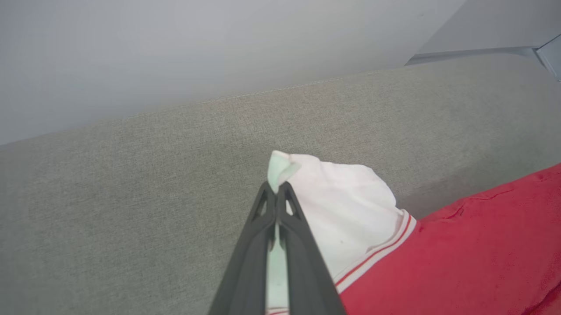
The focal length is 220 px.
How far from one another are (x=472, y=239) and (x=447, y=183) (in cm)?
7.3

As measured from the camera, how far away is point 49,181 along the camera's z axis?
190 mm

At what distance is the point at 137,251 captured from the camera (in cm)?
18.1

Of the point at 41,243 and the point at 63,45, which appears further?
the point at 63,45

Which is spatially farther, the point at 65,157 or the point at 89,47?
the point at 89,47

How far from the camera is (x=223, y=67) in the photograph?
15.44 inches

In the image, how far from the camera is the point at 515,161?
0.296 meters

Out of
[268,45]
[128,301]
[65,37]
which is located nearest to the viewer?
[128,301]

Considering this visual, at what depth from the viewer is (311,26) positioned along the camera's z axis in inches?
14.55

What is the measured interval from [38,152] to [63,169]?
0.109 ft

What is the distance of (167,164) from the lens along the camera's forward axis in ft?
0.689

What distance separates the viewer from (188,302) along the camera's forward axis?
0.175m

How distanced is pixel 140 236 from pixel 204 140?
0.104m

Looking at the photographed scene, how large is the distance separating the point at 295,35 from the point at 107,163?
0.337m

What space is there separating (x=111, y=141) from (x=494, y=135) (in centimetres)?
49.5

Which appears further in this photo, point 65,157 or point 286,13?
point 286,13

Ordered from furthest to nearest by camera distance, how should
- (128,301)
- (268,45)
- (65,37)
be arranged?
1. (268,45)
2. (65,37)
3. (128,301)

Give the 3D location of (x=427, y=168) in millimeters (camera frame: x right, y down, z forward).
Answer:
(181, 21, 258)

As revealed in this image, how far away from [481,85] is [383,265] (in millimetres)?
363

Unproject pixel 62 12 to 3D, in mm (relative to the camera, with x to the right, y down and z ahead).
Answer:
(-248, -159, 231)

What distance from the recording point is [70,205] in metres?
0.185

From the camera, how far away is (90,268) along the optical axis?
172mm

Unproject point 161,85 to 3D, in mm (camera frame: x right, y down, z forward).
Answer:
(-209, -117, 379)
